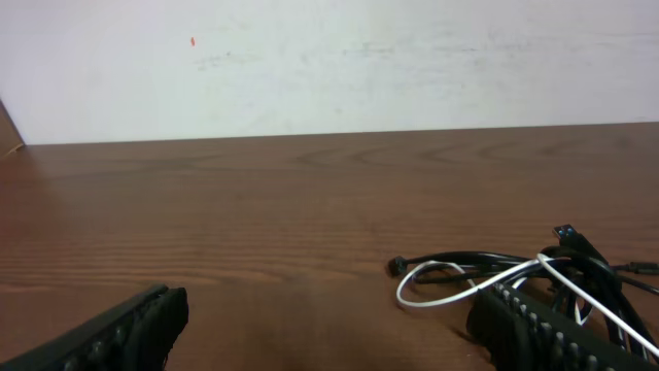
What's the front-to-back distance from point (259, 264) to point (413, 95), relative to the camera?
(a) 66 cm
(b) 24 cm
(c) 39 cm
(b) 24 cm
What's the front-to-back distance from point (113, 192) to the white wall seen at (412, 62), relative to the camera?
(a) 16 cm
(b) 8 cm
(b) 8 cm
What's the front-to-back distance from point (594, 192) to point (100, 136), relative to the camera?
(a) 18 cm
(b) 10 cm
(a) 18 cm
